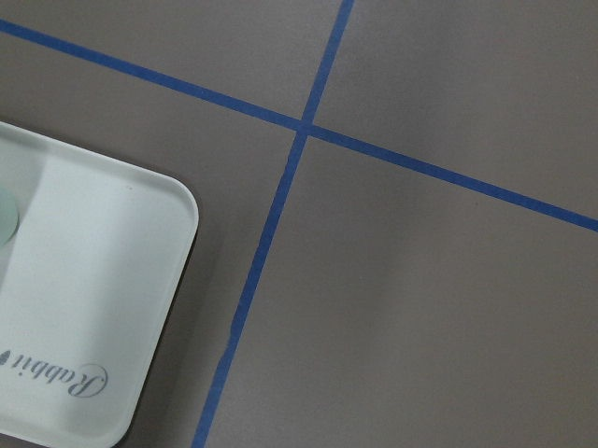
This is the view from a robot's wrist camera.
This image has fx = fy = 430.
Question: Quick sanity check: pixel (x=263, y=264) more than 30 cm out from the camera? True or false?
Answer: true

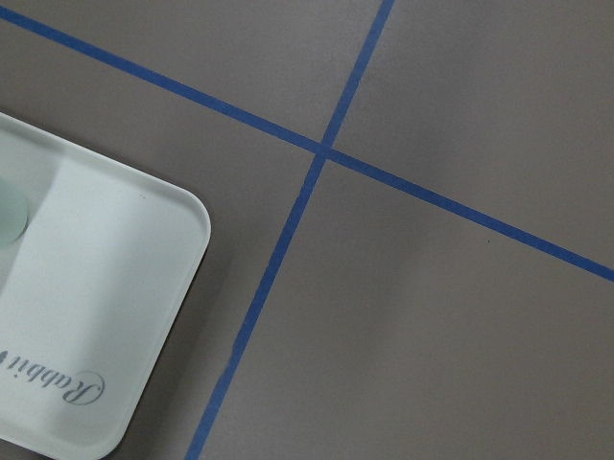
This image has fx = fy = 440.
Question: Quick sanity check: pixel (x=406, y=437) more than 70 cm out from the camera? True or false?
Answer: false

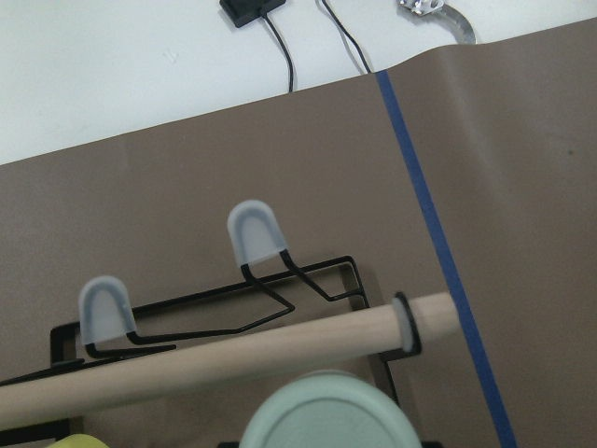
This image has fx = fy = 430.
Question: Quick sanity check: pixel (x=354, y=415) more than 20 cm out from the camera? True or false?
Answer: false

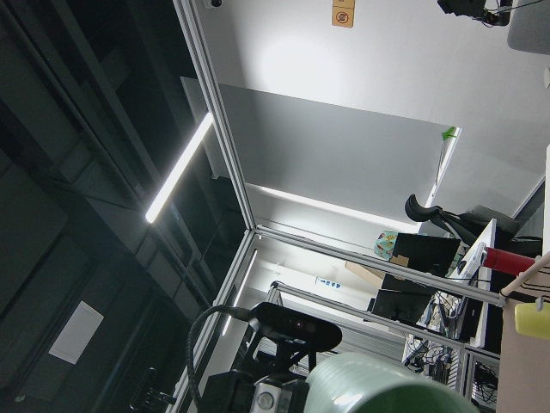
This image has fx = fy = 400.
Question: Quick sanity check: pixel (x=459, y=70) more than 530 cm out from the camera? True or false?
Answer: false

